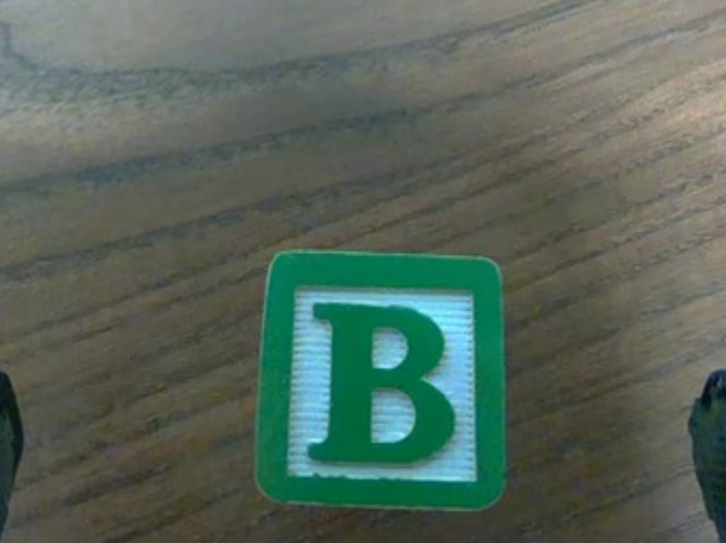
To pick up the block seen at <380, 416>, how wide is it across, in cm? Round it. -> 3 cm wide.
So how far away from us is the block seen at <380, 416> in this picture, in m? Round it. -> The block seen at <380, 416> sits about 0.08 m away.
